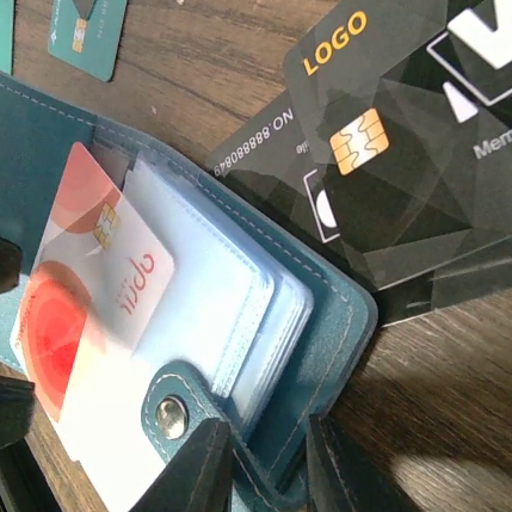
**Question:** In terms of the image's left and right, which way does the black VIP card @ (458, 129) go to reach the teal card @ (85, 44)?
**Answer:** Left

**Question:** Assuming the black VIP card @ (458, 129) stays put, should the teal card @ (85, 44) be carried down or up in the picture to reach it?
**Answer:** Down

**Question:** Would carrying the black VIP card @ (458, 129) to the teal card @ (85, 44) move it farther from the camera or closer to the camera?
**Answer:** Farther

